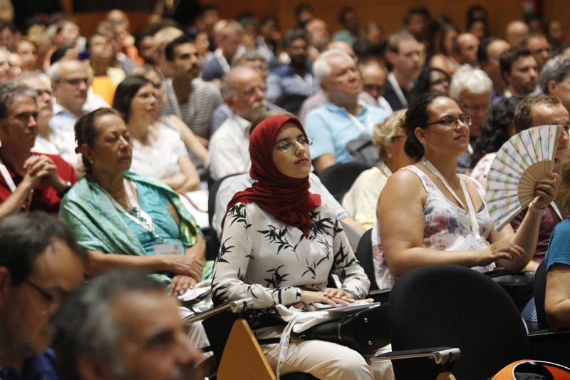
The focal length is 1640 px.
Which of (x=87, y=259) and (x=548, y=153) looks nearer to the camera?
(x=87, y=259)

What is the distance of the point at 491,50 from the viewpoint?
1329 centimetres

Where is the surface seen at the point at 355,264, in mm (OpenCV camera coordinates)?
(269, 284, 6221)

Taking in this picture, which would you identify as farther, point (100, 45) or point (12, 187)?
point (100, 45)

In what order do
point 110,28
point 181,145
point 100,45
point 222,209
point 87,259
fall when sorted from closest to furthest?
1. point 87,259
2. point 222,209
3. point 181,145
4. point 100,45
5. point 110,28

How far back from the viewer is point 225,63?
16.5 m

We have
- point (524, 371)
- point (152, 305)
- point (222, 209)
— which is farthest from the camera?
point (222, 209)

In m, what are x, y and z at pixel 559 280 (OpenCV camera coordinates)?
(0.88, 0.29, 5.25)

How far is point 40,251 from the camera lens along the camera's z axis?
329 cm

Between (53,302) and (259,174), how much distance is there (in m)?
2.88

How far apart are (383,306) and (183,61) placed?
7.28m

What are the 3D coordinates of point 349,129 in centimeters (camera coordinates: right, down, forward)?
(41, -39, 1048)

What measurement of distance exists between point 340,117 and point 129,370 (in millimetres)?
8165

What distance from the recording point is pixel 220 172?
954 cm

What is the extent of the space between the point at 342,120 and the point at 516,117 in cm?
299

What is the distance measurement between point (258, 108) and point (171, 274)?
11.2 ft

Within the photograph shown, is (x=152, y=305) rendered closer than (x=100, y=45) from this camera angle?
Yes

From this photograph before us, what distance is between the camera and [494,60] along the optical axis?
13.2 meters

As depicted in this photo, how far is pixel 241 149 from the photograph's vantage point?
9.78 metres

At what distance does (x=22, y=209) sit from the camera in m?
7.15

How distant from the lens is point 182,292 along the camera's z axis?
6.76 metres

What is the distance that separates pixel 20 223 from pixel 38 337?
27 centimetres

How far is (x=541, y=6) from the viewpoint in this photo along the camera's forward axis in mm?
23512
